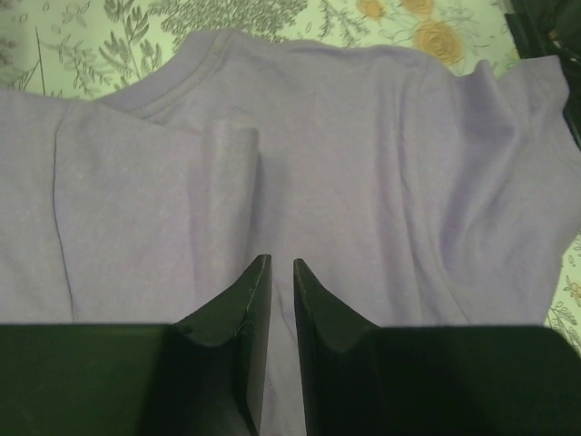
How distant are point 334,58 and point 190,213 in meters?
0.143

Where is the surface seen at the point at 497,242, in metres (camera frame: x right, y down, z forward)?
(0.135, 0.014, 0.223)

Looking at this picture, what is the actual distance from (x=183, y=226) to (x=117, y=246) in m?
0.037

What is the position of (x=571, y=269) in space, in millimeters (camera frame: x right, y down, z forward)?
(186, 31, 228)

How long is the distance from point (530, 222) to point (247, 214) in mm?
186

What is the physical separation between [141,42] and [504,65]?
26.1cm

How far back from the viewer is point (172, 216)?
0.201 m

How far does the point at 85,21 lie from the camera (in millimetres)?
225

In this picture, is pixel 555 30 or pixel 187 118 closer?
pixel 187 118

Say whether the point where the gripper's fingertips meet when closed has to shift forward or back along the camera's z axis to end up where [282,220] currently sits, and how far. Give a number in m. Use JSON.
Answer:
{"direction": "forward", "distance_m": 0.060}

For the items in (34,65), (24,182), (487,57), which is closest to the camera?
(24,182)

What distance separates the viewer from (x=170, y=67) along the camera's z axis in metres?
0.224

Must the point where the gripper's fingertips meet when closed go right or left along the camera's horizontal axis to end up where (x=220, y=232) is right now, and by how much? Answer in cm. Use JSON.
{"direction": "left", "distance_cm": 2.7}

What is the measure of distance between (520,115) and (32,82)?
1.038 feet

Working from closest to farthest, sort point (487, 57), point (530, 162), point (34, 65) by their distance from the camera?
1. point (34, 65)
2. point (530, 162)
3. point (487, 57)

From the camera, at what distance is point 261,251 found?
0.203 meters

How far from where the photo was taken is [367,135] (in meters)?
0.231

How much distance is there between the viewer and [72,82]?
0.214m

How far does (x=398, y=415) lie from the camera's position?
0.095 feet

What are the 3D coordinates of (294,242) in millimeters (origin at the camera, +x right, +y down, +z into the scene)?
(6, 12, 207)

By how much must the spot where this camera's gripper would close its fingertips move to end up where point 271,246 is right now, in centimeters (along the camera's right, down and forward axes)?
(-0.5, -0.4, 5.5)

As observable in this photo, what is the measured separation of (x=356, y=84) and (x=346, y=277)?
0.421 ft

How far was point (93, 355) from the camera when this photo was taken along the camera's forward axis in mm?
32

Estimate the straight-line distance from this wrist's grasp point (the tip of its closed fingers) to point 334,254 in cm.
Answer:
6.6

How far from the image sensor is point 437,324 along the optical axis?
0.205 metres

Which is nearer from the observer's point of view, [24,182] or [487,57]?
[24,182]
